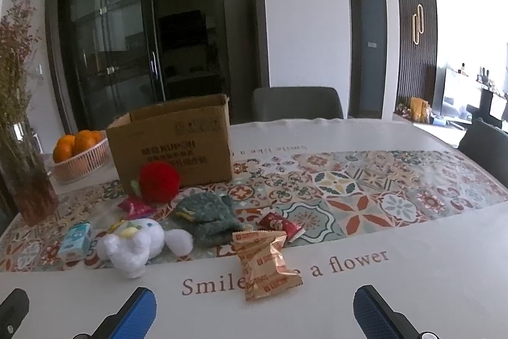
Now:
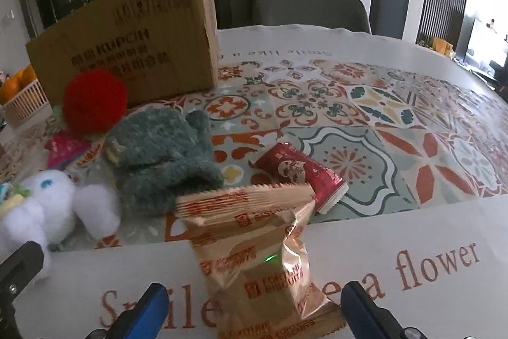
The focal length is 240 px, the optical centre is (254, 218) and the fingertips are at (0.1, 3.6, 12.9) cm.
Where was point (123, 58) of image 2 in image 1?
[178, 157]
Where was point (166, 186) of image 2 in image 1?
[219, 231]
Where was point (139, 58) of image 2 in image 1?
[187, 158]
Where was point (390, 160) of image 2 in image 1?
[331, 216]
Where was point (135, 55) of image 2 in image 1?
[185, 155]
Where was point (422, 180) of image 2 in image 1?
[351, 223]
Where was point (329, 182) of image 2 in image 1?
[294, 228]
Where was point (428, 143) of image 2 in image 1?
[361, 202]
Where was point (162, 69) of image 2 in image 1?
[201, 166]
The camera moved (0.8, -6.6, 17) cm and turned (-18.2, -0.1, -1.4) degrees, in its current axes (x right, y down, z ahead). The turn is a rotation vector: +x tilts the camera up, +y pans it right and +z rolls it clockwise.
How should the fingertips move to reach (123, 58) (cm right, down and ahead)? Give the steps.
Same point in image 1: (178, 157)
Lens distortion: too large to triangulate
Depth by eye ≈ 19.1 cm
Right of the camera ≈ -14.3 cm
Down from the camera ≈ -17.6 cm
Offset = (right, down, depth) - fingertips = (-14.3, -17.6, 19.1) - (0.1, 3.6, 12.9) = (-14.4, -21.2, 6.2) cm
Between the fingers? no
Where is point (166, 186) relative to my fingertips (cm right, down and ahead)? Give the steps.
Same point in image 1: (219, 231)
Lens distortion: small
With the camera's turn undone = (219, 231) rotated by (18.2, 0.1, 1.4) degrees = (219, 152)
Disparity in x = 219 - 166 = 53 px
Pixels from centre = 219 - 254 = -35 px
Depth = (focal length * move right - pixels from centre * move ahead) / disparity = (240 * 0.8 - (-35) * 17) / 53 = (192 - (-595)) / 53 = 787 / 53 = 14.8 cm
Right of the camera ≈ -5.7 cm
Down from the camera ≈ -2.1 cm
Offset = (right, down, depth) - fingertips = (-5.7, -2.1, 14.8) - (0.1, 3.6, 12.9) = (-5.8, -5.7, 1.9) cm
Between the fingers? no
